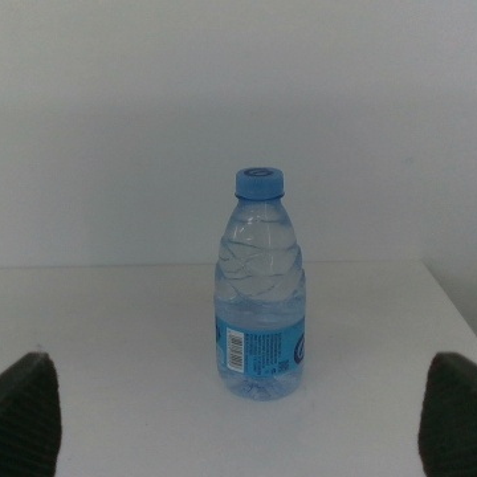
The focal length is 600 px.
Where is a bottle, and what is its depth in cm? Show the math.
Location: (261, 286)
Opposite edges: (259, 167), (259, 399)
Size in the image = 399 - 167 = 232 px
Physical size: about 16.2 cm
Depth = focal length * physical size / size in the image = 600 * 16.2 / 232 = 41.9 cm
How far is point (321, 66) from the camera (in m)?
0.559
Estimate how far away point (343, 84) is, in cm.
56.5
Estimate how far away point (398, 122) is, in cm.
57.8
